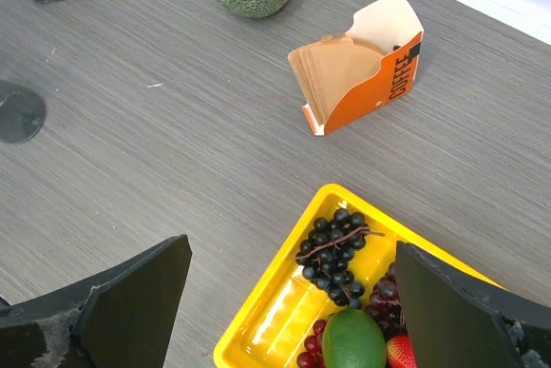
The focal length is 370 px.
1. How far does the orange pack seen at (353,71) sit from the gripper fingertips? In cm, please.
35.9 cm.
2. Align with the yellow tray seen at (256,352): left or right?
Left.
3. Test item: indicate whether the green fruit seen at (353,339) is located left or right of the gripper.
Right.
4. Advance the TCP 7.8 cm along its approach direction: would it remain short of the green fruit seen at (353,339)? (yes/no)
No.
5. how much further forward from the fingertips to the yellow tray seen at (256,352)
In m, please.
0.074 m.
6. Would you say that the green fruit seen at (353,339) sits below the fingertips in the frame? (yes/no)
Yes.
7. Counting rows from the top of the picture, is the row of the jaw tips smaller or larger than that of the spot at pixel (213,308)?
Smaller.
